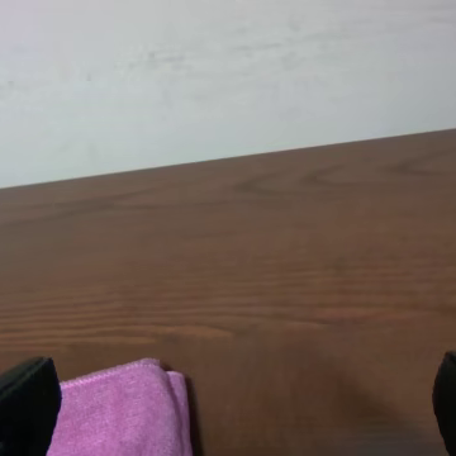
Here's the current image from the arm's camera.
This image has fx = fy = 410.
> How far should the end effector advance along its axis to be level with the purple cloth at (124, 403)? Answer in m. A rough figure will do. Just the number.
0.10
> For alignment with the purple cloth at (124, 403), what lateral step should the arm take? Answer in m. A rough figure will do.
left: 0.07
> As the gripper's camera sees it, which way, up or down, to aim at the purple cloth at (124, 403)?
down
